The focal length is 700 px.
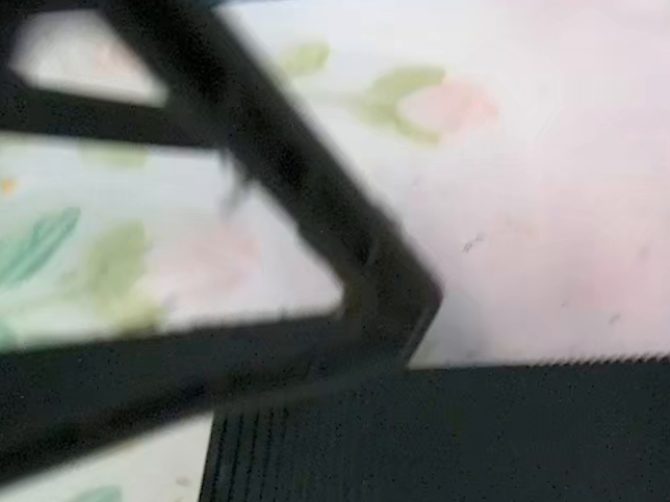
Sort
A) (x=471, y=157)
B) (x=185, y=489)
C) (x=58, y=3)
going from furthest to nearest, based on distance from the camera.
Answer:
(x=471, y=157)
(x=185, y=489)
(x=58, y=3)

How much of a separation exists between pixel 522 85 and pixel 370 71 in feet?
0.244

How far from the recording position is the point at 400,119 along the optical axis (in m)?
0.332

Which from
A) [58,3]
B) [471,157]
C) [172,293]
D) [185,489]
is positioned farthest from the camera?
[471,157]

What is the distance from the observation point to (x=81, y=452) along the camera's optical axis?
0.082 metres

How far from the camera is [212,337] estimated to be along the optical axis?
92 mm

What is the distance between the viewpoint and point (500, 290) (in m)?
0.254

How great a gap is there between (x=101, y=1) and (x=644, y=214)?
255 mm

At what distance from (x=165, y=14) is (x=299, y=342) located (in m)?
0.043

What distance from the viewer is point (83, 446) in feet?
0.268

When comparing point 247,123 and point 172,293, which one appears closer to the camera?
point 247,123

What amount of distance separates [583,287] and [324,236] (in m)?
0.187

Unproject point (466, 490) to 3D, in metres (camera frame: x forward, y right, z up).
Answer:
(0.172, 0.034, -0.058)

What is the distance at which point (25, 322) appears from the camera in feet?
0.886

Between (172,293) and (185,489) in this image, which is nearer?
(185,489)

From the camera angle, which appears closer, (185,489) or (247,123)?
(247,123)

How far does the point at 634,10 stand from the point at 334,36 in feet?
0.535

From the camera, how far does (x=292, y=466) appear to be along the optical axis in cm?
18.5

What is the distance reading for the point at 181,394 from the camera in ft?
0.290

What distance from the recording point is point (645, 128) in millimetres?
310

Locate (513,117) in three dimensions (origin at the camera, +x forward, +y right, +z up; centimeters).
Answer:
(32.6, 8.4, 5.6)

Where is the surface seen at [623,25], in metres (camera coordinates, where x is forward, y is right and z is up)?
(0.373, 0.156, 0.112)
